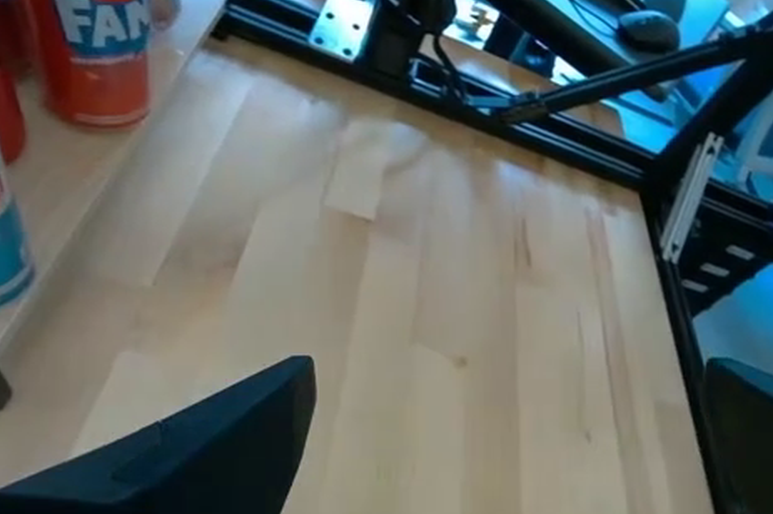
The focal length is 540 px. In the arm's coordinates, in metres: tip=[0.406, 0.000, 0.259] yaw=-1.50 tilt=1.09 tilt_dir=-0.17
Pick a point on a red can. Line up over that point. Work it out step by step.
Red can: pixel (90, 10)
Where the gripper would land: below the image
Error right in the image ≈ -0.179 m
Error up in the image ≈ 0.247 m
Image right, in the arm's axes = (cos(yaw), sin(yaw)) = (cos(-1.50), sin(-1.50)) = (0.071, -0.997)
Image up, in the arm's axes = (-sin(yaw), cos(yaw)) = (0.997, 0.071)
Move = error right × image right + error up × image up = -0.179 × (0.071, -0.997) + 0.247 × (0.997, 0.071) = (0.234, 0.196) m
Goal = tip + move = (0.406, 0.000) + (0.234, 0.196) = (0.640, 0.196) m
Distance to move = √(0.234² + 0.196²) = 0.305 m
Lined up before moving (within 0.02 m)? 0.305 ≥ 0.02, so no
